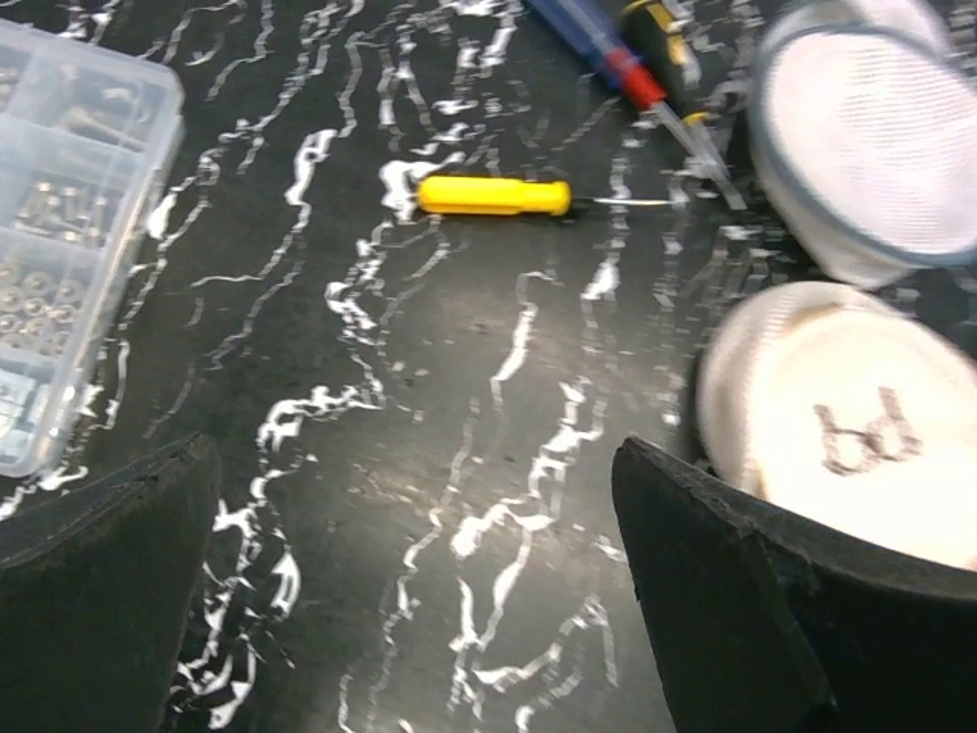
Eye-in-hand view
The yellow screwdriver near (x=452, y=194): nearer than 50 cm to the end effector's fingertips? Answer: Yes
